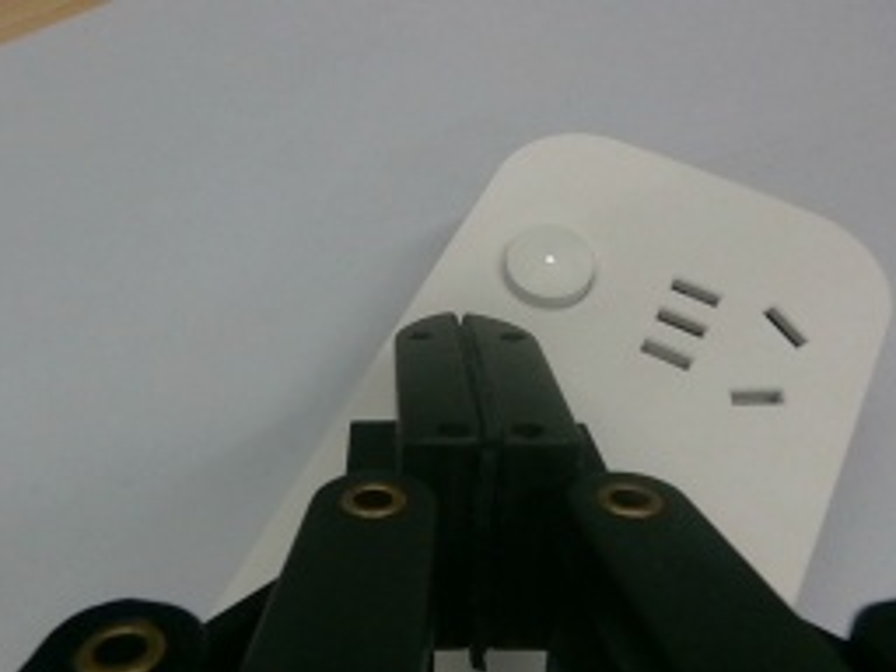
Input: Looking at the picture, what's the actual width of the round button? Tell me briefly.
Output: The round button: about 1.4cm.
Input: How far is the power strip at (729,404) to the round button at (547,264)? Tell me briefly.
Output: Looks like 3.6cm.
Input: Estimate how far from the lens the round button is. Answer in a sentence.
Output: It's about 12.3cm away.
